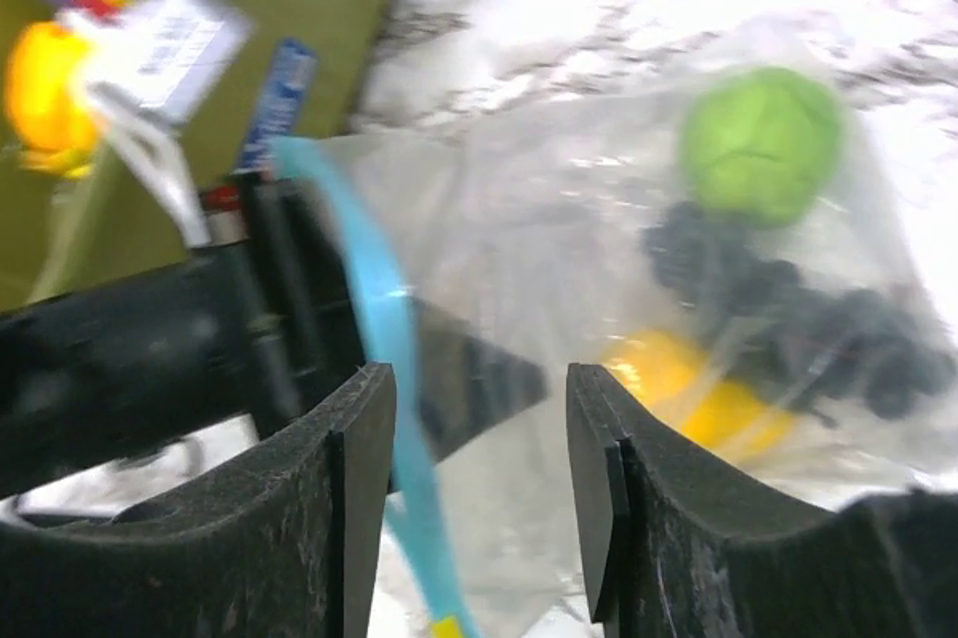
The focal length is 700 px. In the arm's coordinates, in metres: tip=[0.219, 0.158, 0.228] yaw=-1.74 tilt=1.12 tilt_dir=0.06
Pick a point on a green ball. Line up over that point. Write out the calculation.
Green ball: at (762, 144)
Where the gripper would land: (677, 403)
Offset right in the image ≈ 0.050 m
Offset up in the image ≈ 0.101 m
Image right, in the arm's axes = (cos(yaw), sin(yaw)) = (cos(-1.74), sin(-1.74)) = (-0.168, -0.986)
Image up, in the arm's axes = (-sin(yaw), cos(yaw)) = (0.986, -0.168)
Move = offset right × image right + offset up × image up = 0.050 × (-0.168, -0.986) + 0.101 × (0.986, -0.168) = (0.091, -0.066) m
New position = tip + move = (0.219, 0.158) + (0.091, -0.066) = (0.310, 0.092) m
Distance to move = √(0.091² + (-0.066)²) = 0.112 m
Already lined up (within 0.02 m)? 0.112 ≥ 0.02, so no
